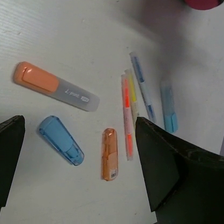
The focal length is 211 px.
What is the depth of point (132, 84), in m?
0.332
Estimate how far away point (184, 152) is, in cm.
8.2
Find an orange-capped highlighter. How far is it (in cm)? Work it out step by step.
Pixel: (52, 86)
Edge pixels: (53, 97), (60, 78)
Apparent size = √((60 − 53)² + (97 − 78)²) = 20 px
Actual size ≈ 2.4 cm
Depth = focal length × actual size ÷ apparent size = 211 × 2.4 ÷ 20 = 25.3 cm
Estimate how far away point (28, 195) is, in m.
0.258
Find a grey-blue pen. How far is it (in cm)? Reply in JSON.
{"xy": [142, 87], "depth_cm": 35.1}
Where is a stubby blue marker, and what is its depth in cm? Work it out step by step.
Pixel: (60, 140)
Edge pixels: (53, 148), (71, 135)
Apparent size = √((71 − 53)² + (148 − 135)²) = 22 px
Actual size ≈ 2.6 cm
Depth = focal length × actual size ÷ apparent size = 211 × 2.6 ÷ 22 = 24.9 cm
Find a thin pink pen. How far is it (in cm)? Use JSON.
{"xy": [127, 117], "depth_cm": 33.8}
